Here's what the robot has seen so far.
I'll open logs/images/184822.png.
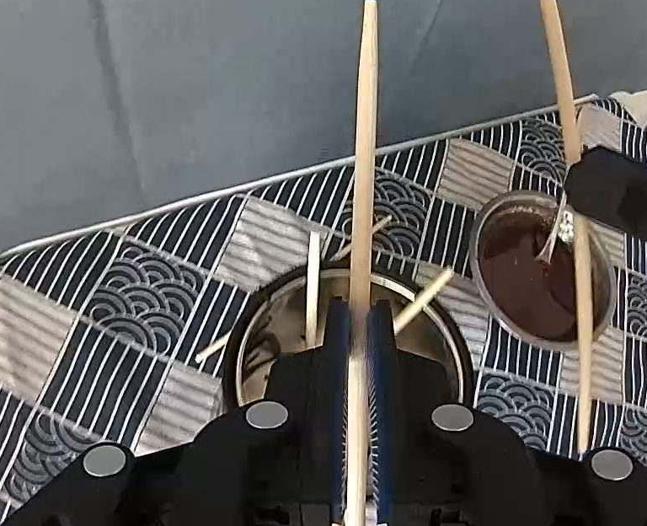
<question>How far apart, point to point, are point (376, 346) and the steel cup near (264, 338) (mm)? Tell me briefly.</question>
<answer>Close to 125 mm.</answer>
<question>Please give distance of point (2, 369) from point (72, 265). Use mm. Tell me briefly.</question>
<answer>roughly 99 mm</answer>
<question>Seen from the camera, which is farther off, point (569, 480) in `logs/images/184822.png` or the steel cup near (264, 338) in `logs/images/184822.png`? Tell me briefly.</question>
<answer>Looks like the steel cup near (264, 338) in `logs/images/184822.png`.</answer>
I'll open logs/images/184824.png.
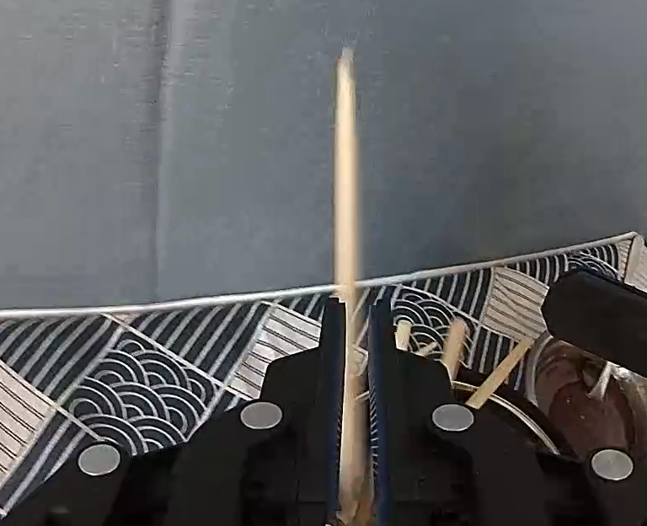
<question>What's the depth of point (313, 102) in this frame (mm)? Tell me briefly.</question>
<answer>Around 236 mm.</answer>
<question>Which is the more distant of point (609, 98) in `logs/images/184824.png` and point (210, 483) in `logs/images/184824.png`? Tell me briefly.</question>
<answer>Point (609, 98) in `logs/images/184824.png`, I'd say.</answer>
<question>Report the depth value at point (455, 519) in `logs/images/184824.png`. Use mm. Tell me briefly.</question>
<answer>About 68 mm.</answer>
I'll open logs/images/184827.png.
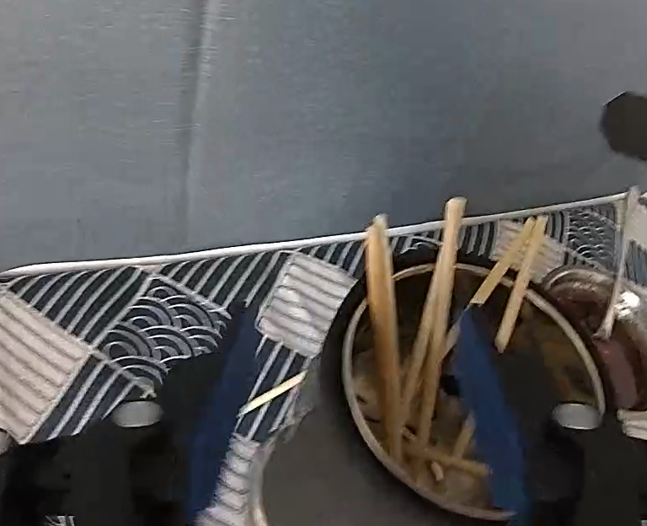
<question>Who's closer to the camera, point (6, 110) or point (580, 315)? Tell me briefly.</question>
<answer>Point (6, 110).</answer>
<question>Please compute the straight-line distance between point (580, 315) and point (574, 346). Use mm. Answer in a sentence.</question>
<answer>They're about 248 mm apart.</answer>
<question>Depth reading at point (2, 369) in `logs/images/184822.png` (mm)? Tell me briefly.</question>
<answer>319 mm, roughly.</answer>
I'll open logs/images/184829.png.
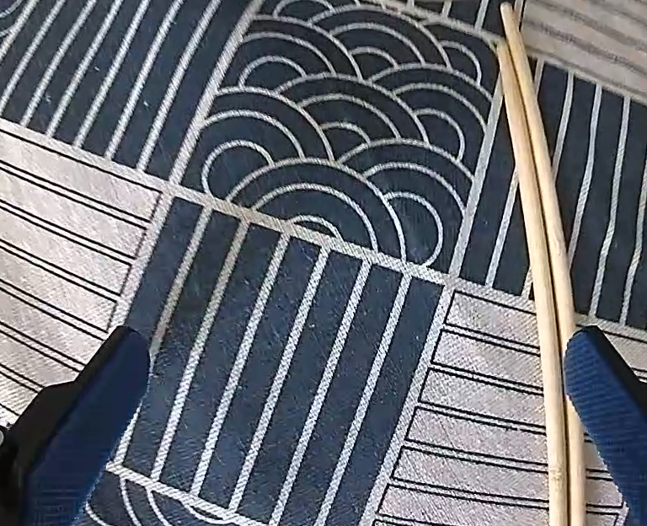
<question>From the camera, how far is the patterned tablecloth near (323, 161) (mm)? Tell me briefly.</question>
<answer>Somewhere near 131 mm.</answer>
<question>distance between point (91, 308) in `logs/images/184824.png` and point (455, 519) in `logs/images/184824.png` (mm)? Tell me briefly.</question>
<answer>approx 298 mm</answer>
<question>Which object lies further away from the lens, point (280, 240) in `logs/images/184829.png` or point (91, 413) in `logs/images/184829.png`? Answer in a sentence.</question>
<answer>Point (280, 240) in `logs/images/184829.png` is farther.</answer>
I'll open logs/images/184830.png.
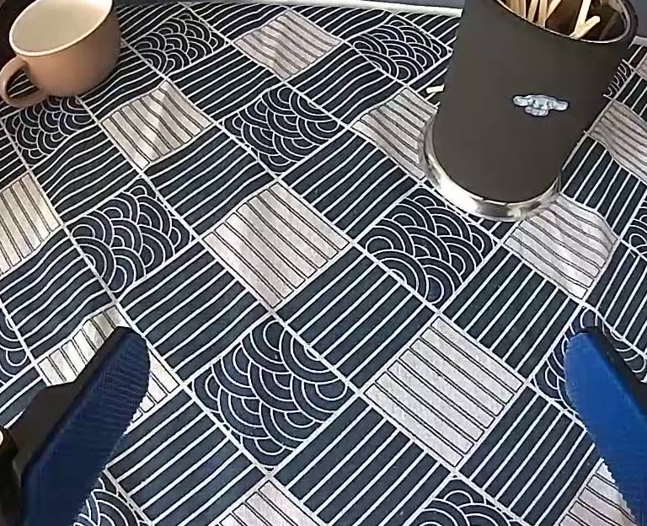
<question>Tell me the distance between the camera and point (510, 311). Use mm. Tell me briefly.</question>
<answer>About 333 mm.</answer>
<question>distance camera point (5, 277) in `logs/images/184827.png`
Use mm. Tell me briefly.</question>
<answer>Estimated at 300 mm.</answer>
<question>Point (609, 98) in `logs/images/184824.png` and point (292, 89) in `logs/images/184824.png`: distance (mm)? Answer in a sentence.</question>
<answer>I get 233 mm.</answer>
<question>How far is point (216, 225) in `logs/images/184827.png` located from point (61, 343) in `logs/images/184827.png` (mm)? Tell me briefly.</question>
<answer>About 130 mm.</answer>
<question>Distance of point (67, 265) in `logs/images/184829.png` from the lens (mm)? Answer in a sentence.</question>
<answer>It's roughly 125 mm from the lens.</answer>
